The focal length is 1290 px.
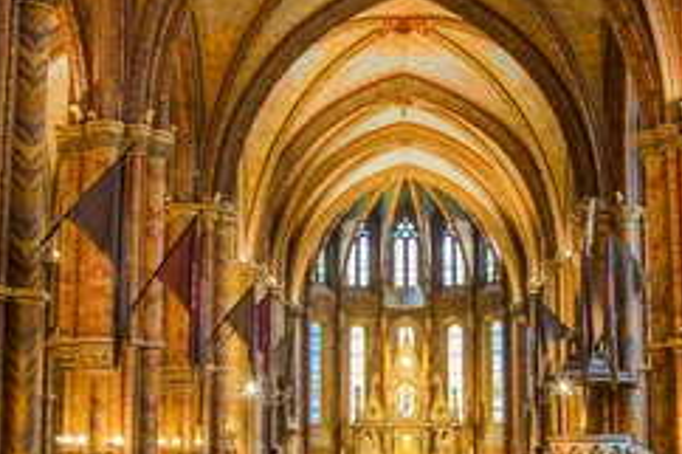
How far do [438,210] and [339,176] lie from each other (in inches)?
428

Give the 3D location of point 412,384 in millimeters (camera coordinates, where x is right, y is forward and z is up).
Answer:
(2926, 51954, -6416)

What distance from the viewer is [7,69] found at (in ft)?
43.5

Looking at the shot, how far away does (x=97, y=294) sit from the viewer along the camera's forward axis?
18962mm

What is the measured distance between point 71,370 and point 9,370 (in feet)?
20.4

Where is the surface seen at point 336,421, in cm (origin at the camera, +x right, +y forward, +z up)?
(-17, 5311, -808)

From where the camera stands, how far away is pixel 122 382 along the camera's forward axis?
2015 cm

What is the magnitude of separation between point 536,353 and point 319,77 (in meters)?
13.7

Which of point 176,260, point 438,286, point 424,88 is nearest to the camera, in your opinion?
point 176,260

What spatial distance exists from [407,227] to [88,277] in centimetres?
3687

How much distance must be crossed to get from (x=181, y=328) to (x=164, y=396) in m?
1.37

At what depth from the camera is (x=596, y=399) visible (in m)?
27.2

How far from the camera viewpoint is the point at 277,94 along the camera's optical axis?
3416 centimetres

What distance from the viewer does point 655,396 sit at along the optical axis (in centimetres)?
1926

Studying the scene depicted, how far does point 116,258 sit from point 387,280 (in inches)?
1605

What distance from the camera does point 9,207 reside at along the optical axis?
513 inches

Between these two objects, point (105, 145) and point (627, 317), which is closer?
point (105, 145)

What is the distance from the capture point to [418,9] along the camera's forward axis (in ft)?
105

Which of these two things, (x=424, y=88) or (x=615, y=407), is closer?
(x=615, y=407)

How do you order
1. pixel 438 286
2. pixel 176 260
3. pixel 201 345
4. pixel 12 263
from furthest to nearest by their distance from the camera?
1. pixel 438 286
2. pixel 201 345
3. pixel 176 260
4. pixel 12 263

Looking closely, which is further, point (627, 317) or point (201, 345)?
point (627, 317)

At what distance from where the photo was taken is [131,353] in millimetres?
20742

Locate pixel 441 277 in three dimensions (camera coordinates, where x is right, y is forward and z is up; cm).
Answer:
(428, 5478, -218)
